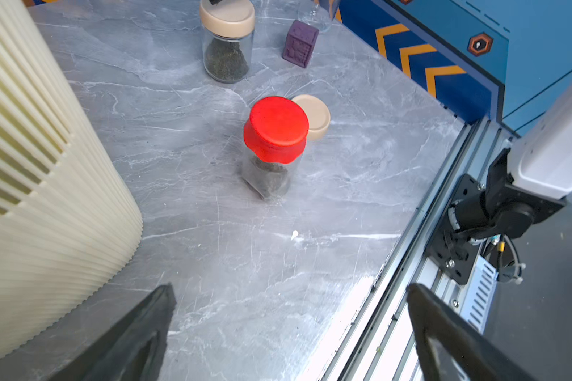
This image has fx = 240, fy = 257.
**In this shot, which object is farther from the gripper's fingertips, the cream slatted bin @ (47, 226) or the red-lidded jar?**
The red-lidded jar.

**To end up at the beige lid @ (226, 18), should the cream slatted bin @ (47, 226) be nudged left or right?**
Right.

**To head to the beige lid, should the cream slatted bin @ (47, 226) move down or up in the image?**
Up.

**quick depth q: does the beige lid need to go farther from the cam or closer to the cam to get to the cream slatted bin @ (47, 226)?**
Closer.

